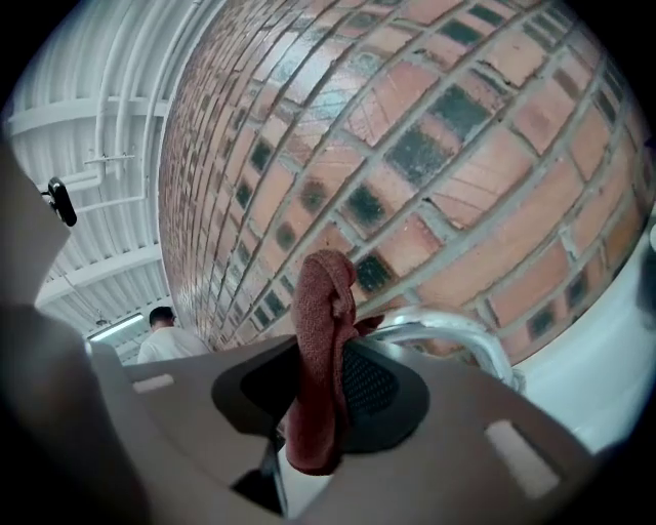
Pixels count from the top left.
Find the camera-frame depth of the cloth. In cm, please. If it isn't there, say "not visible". 8.7
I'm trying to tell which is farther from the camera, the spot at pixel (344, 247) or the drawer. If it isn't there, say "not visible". not visible
